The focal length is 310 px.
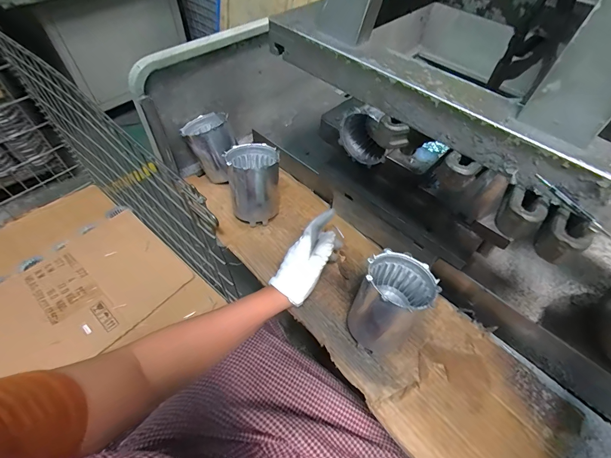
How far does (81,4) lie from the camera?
1.283 m

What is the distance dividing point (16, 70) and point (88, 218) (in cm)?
47.2

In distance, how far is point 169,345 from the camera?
393 mm

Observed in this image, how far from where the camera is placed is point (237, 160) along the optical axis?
0.572 m

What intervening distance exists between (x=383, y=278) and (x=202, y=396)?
1.180ft

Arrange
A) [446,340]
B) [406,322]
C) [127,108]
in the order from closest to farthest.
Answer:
[406,322] → [446,340] → [127,108]

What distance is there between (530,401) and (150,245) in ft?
3.265

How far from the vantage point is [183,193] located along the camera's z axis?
0.539m

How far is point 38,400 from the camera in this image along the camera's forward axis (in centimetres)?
25.2

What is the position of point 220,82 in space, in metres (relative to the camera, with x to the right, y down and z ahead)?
(-0.171, -0.295, 0.632)

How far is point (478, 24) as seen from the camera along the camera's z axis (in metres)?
0.904

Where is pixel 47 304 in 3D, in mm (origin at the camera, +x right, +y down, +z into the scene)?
(-718, 210, 877)

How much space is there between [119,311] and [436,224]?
2.809ft

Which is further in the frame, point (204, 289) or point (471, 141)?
point (204, 289)

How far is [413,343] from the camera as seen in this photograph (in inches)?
18.46

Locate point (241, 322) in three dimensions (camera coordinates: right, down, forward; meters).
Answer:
(-0.090, 0.130, 0.440)

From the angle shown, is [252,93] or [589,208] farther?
[252,93]

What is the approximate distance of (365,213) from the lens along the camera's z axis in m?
0.549

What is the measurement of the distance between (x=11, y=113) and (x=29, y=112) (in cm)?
6.6

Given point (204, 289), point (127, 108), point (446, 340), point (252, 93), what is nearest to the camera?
point (446, 340)

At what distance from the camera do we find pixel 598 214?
0.251m

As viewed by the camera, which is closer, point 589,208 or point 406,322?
point 589,208

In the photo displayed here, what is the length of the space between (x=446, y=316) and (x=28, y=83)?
1292 millimetres
